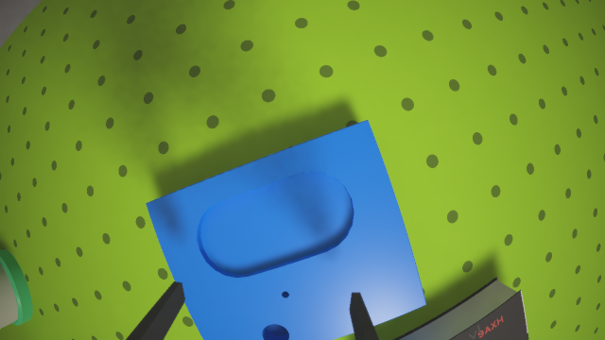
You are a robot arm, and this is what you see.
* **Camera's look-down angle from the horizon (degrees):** 87°
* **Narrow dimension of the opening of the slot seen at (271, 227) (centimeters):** 4.4 centimetres
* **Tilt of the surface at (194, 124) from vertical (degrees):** 90°
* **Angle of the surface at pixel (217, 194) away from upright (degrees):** 90°
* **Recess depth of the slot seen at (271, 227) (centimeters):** 0.6 centimetres
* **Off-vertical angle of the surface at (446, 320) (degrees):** 1°
